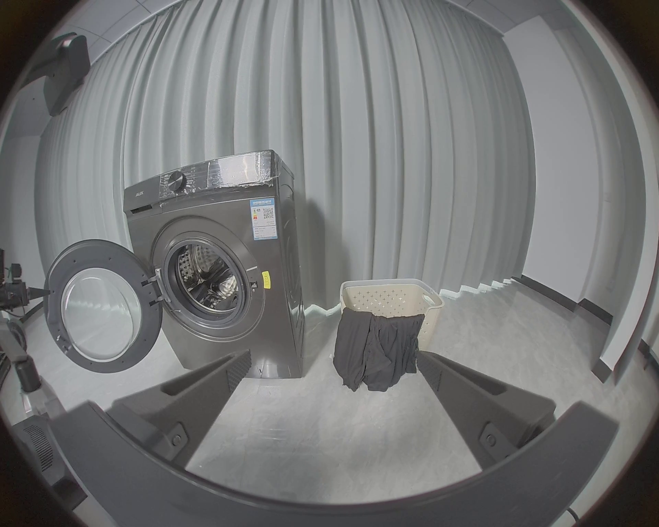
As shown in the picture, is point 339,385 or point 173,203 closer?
point 173,203

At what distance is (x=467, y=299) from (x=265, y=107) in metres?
1.918

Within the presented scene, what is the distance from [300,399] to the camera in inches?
22.91

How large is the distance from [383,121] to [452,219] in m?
0.806

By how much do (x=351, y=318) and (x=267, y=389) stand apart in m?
0.481

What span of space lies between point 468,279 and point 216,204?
1740 mm

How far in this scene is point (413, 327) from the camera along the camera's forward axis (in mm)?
555

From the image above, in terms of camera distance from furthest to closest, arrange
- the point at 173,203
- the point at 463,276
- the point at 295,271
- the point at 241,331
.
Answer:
1. the point at 463,276
2. the point at 295,271
3. the point at 241,331
4. the point at 173,203

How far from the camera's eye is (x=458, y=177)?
3.296 feet

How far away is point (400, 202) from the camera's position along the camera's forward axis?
3.279 feet

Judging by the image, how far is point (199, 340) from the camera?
57.1 cm

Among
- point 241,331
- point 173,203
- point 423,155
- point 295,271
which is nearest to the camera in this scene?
point 173,203

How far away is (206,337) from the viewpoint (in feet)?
1.869

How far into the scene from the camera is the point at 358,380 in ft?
1.881

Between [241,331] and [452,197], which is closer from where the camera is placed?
[241,331]

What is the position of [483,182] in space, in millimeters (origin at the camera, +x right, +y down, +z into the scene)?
(1148, -598, 1003)

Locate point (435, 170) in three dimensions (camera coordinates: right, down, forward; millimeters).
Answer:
(694, -605, 987)

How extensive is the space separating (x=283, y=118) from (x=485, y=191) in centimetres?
145.9

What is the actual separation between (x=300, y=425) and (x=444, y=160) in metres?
1.566

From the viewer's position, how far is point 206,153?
80.6 cm

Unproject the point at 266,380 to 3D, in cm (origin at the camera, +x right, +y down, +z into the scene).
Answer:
(-27.6, 51.1, 66.1)

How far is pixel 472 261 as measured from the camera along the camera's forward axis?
1.226 m

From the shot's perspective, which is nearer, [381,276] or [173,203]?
[173,203]
